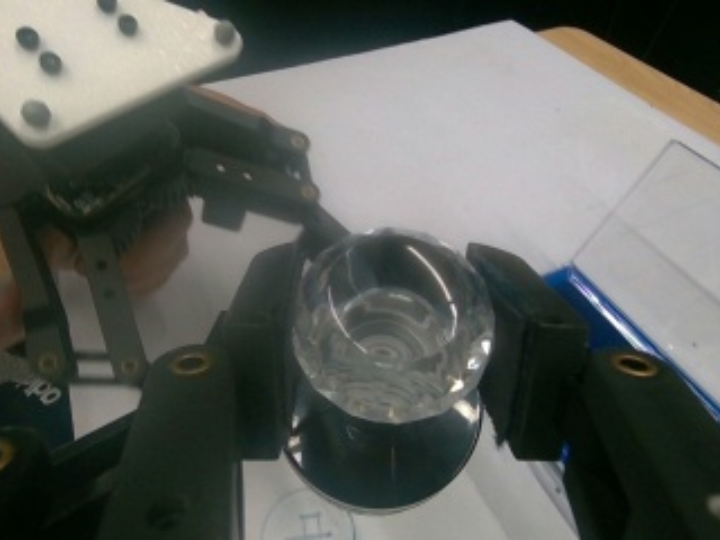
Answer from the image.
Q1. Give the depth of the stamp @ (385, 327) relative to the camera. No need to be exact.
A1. Its depth is about 3 in.

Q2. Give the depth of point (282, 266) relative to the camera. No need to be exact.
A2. Its depth is about 4 in.

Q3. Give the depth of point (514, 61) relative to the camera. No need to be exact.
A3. Its depth is about 19 in.

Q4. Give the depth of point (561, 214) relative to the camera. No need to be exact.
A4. Its depth is about 13 in.

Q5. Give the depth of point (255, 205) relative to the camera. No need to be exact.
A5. Its depth is about 7 in.

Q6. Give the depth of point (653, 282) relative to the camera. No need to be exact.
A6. Its depth is about 12 in.

